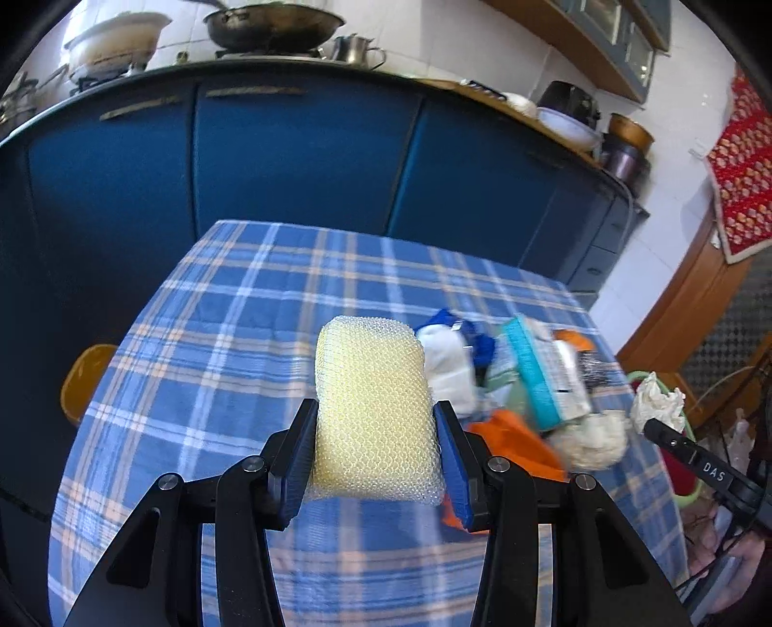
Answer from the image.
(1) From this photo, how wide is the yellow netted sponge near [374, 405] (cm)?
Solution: around 4.3 cm
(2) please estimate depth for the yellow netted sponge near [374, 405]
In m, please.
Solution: around 0.107 m
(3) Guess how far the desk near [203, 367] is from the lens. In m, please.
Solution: around 0.199 m
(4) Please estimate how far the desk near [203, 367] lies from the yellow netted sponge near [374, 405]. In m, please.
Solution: around 0.162 m
